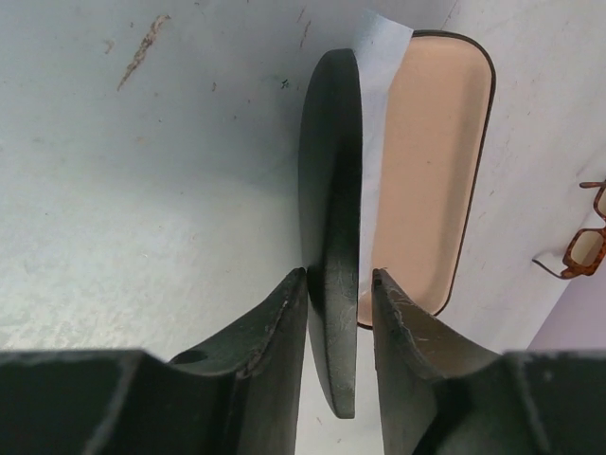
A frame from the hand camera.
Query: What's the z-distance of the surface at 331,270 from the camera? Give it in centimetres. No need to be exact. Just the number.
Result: 12
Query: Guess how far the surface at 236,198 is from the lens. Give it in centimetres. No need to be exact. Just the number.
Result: 16
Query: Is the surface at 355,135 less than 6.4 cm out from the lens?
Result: no
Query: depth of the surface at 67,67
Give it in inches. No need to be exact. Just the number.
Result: 4
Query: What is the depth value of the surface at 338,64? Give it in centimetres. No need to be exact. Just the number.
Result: 12
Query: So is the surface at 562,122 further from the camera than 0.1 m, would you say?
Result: yes
